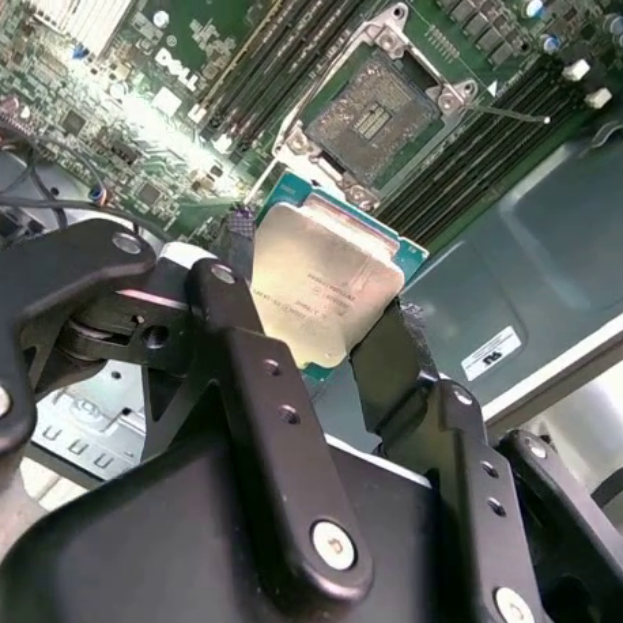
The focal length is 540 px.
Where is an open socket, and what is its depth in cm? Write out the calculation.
Location: (384, 116)
Opposite edges: (327, 69), (421, 162)
Apparent size = √((421 - 327)² + (162 - 69)²) = 132 px
Physical size ≈ 7.5 cm
Depth = focal length · physical size / apparent size = 540 · 7.5 / 132 = 30.7 cm
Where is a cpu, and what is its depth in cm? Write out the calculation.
Location: (323, 291)
Opposite edges: (253, 242), (377, 320)
Apparent size = √((377 - 253)² + (320 - 242)²) = 146 px
Physical size ≈ 4.1 cm
Depth = focal length · physical size / apparent size = 540 · 4.1 / 146 = 15.2 cm
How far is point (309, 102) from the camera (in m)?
0.301
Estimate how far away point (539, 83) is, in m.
0.288
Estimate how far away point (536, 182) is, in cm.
31.4
